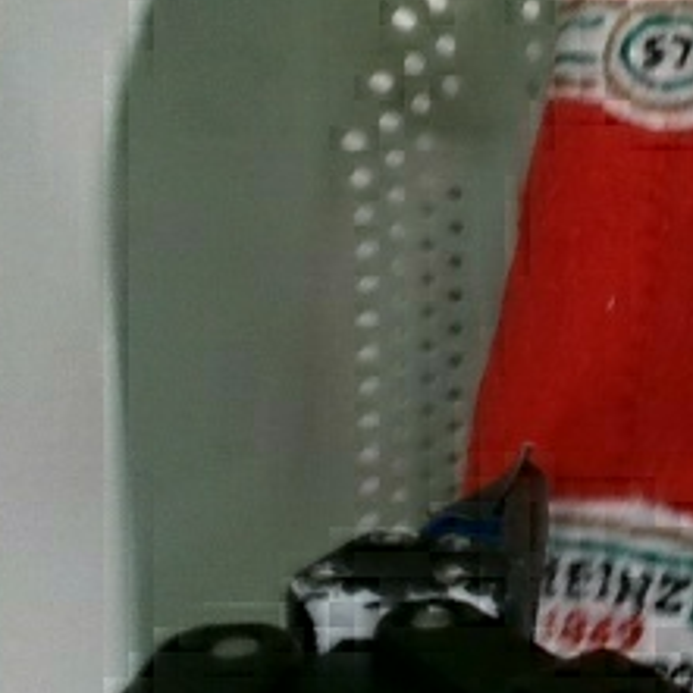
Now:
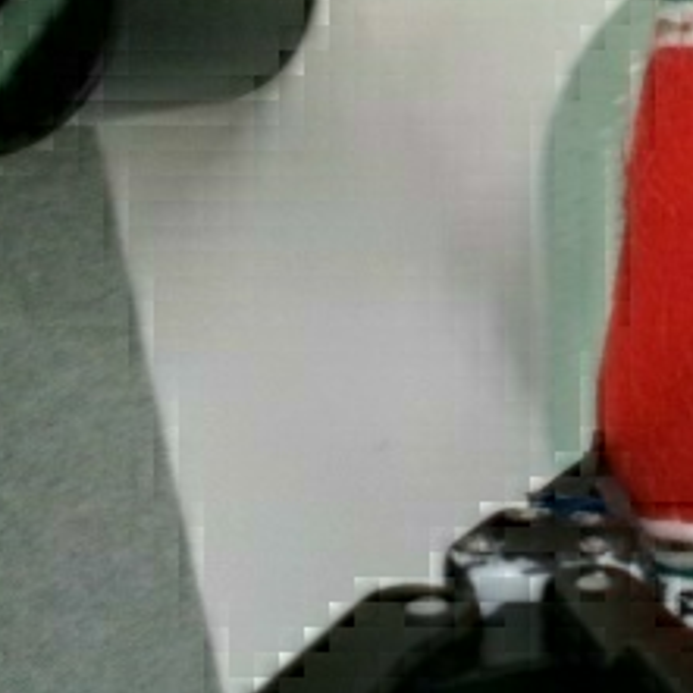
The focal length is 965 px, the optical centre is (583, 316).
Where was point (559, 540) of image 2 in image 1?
on the gripper
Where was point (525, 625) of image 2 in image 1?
on the gripper
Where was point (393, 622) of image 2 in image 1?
on the gripper
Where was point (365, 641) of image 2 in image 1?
on the gripper
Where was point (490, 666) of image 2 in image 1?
on the gripper
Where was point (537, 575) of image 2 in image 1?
on the gripper
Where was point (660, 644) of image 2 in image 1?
on the gripper
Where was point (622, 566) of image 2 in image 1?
on the gripper
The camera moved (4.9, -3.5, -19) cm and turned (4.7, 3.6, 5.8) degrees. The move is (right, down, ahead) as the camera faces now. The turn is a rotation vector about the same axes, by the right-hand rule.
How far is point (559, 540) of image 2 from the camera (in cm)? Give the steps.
Match in image 1: it moves with the camera, so can't triangulate
Estimated depth ≈ 12.0 cm
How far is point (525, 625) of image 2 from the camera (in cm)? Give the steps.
Match in image 1: it moves with the camera, so can't triangulate
Estimated depth ≈ 10.8 cm
